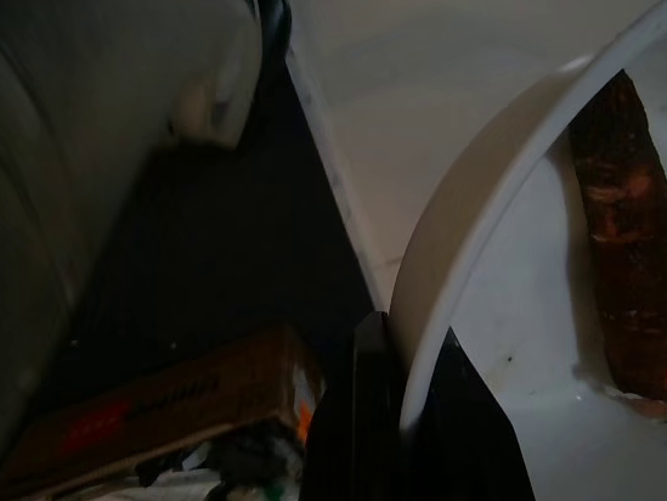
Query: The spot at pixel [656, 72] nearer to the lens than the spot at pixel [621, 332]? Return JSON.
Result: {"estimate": true}
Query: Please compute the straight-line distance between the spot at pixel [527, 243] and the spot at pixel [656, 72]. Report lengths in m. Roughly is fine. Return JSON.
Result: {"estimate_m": 0.05}
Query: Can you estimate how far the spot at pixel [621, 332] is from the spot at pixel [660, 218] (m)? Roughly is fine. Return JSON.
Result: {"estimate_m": 0.03}
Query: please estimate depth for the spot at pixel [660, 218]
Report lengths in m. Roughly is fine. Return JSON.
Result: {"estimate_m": 0.11}
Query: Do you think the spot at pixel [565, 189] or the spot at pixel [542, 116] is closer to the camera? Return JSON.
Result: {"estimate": "spot at pixel [542, 116]"}
